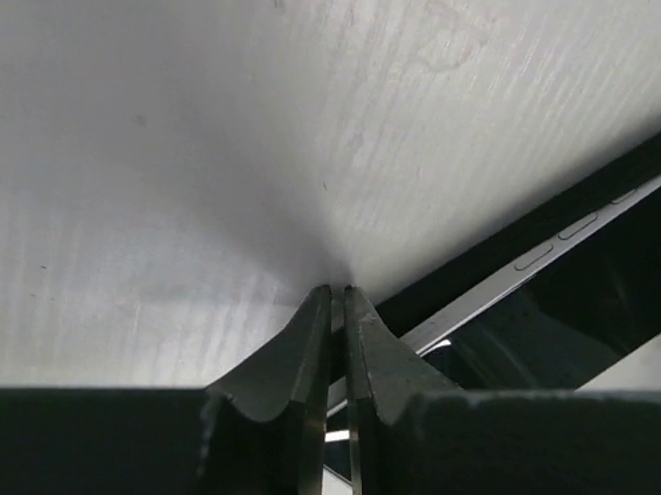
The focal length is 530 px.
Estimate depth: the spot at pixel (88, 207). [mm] 119 millimetres
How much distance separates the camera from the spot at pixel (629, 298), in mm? 156 millimetres
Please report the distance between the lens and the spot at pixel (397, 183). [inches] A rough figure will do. 5 inches
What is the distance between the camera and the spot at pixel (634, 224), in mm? 139 millimetres
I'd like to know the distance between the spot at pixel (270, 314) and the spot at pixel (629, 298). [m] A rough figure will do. 0.11 metres
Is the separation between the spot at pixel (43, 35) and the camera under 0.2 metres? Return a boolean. true
